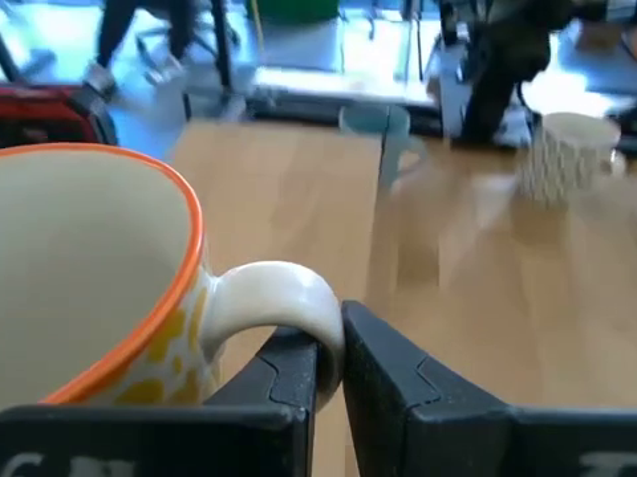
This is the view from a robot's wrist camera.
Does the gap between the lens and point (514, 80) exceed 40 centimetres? yes
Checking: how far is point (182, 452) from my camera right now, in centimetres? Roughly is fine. Depth: 3 centimetres.
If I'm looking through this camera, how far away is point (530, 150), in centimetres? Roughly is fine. About 57 centimetres.
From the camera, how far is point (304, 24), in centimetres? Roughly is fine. I'd say 321 centimetres.
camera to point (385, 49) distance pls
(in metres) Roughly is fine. Around 2.95 metres.
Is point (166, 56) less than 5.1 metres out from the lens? yes
